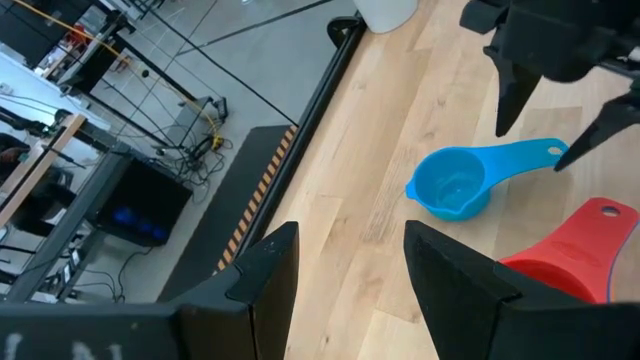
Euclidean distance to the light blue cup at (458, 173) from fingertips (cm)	26.8
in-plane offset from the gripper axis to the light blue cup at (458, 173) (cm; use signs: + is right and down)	(13.2, 5.1)
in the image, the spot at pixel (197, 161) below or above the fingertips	above
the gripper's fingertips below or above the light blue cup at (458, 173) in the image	below
